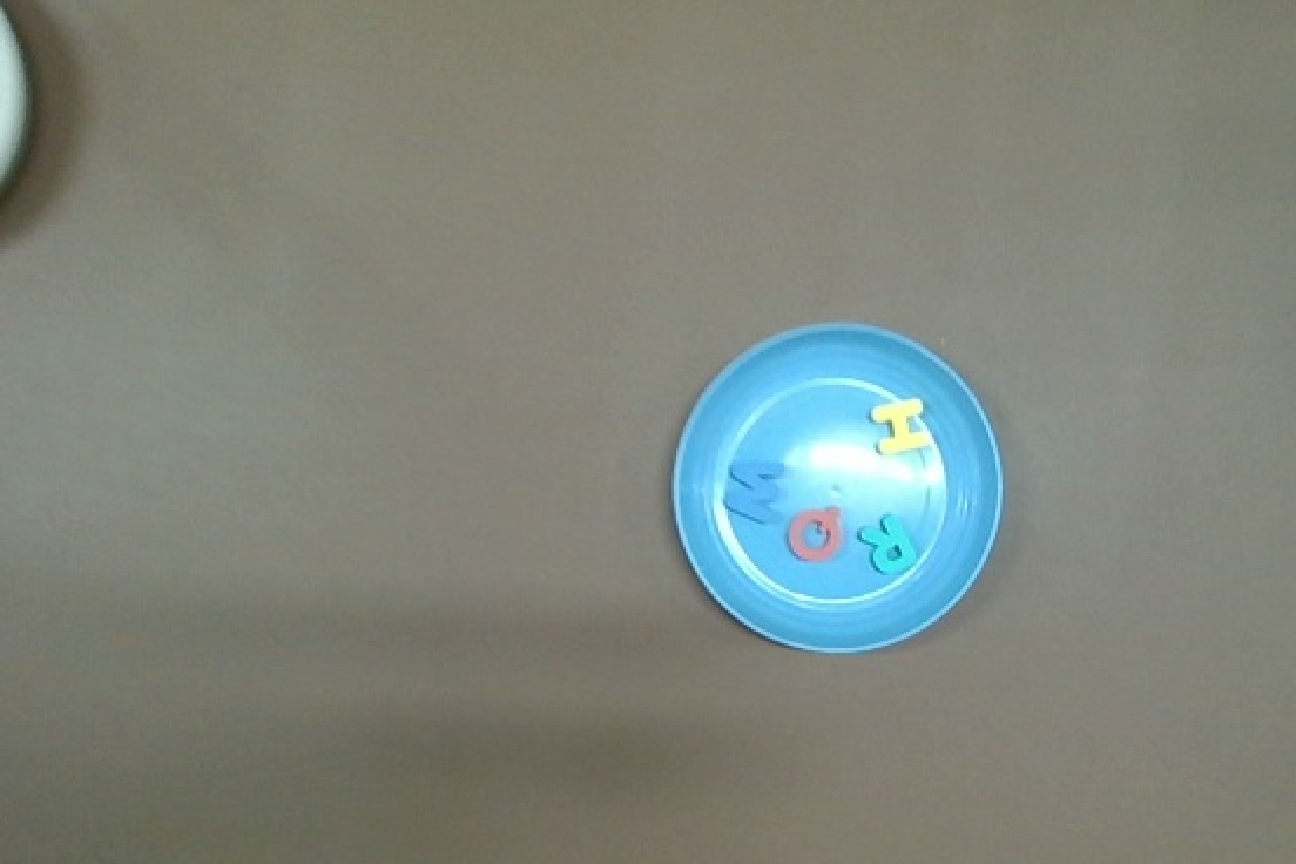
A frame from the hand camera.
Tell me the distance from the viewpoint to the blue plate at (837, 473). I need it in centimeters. 56.5
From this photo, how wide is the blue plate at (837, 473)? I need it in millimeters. 197
